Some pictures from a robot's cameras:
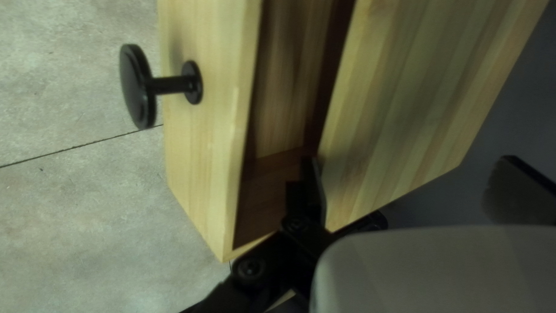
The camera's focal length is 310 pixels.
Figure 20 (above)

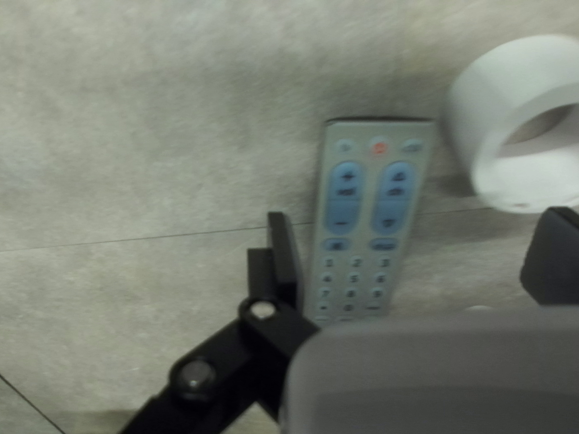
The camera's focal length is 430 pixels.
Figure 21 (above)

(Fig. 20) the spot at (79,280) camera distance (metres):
0.323
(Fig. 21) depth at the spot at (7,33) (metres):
0.161
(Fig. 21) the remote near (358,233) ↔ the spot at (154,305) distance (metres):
0.154
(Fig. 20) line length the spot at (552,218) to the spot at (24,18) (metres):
0.296
